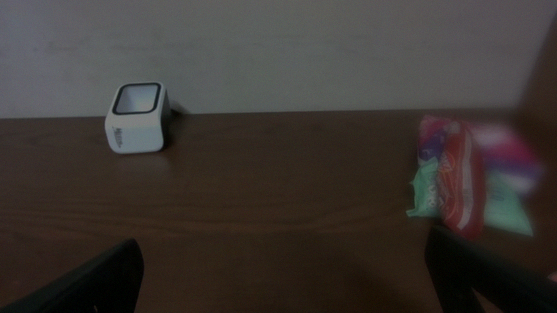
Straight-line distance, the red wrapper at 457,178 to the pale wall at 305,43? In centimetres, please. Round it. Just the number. 35
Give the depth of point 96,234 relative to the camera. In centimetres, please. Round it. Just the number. 32
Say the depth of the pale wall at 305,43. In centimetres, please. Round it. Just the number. 53
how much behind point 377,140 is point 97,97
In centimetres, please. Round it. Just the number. 8
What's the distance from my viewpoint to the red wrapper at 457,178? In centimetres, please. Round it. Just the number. 30
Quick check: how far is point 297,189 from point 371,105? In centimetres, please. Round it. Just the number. 31
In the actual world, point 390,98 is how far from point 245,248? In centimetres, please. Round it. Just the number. 45
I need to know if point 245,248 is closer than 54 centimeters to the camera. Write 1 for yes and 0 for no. 1
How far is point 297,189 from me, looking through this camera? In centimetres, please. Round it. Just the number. 39
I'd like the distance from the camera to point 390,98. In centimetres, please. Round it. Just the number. 59
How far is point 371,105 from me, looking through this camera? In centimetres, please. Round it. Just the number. 59
